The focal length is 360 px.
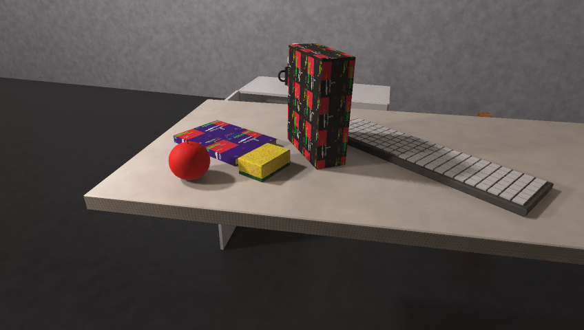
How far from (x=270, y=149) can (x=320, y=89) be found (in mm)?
152

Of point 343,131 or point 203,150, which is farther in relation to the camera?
point 343,131

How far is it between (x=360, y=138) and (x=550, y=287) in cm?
135.4

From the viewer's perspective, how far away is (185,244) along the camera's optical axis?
1745 mm

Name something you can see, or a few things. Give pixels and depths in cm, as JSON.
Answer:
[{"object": "book", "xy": [225, 140], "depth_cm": 75.8}, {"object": "keyboard", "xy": [450, 167], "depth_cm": 66.1}, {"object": "sponge", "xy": [264, 161], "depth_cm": 63.2}, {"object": "box", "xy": [319, 102], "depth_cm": 62.0}]

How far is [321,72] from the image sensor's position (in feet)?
1.957

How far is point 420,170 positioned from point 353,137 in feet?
0.565

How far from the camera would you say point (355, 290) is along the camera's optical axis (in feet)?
4.923

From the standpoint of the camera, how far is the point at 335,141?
66.8 cm

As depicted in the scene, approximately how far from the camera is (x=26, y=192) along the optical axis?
213.9 cm

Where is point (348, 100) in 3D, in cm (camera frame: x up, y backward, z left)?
(11.5, -63.8, -10.0)

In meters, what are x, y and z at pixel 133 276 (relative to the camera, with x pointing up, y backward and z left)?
(-0.483, -1.553, 0.687)

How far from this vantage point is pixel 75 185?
2227 millimetres

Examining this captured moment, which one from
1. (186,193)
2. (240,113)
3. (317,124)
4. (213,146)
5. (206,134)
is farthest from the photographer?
(240,113)

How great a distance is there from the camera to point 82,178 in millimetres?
2306

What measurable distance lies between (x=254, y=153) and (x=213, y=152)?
0.102 m

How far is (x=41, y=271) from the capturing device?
5.135ft

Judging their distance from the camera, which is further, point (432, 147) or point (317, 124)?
point (432, 147)
